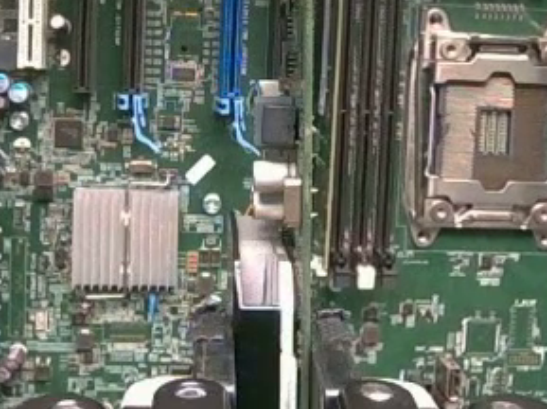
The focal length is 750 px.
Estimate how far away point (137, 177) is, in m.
0.316
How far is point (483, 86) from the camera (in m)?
0.320
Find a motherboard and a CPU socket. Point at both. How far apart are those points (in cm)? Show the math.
Motherboard: at (413, 71), depth ≈ 31.8 cm
CPU socket: at (494, 101), depth ≈ 32.1 cm
Difference in the image plane ≈ 3.8 cm
Depth difference = 32.1 - 31.8 = 0.3 cm
Straight-line distance = sqrt(difference in the image plane^2 + depth difference^2) = sqrt(3.8^2 + 0.3^2) = 3.8 cm
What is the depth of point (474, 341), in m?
0.331
